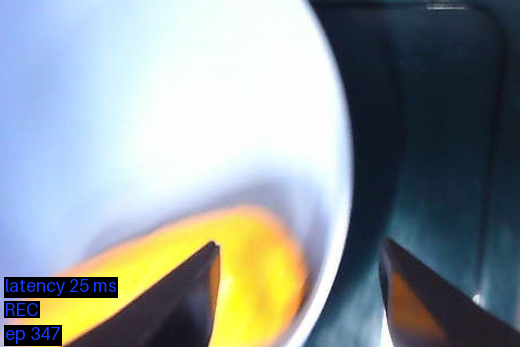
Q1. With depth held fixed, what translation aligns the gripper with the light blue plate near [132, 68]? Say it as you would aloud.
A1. left by seventy-four millimetres / up by nineteen millimetres

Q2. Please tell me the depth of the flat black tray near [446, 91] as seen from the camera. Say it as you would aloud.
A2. one hundred sixty-five millimetres

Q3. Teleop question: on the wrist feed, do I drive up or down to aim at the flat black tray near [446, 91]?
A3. up

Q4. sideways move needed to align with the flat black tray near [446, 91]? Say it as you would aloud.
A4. right by forty-eight millimetres

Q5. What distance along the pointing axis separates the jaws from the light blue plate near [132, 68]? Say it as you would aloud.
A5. one hundred fourteen millimetres

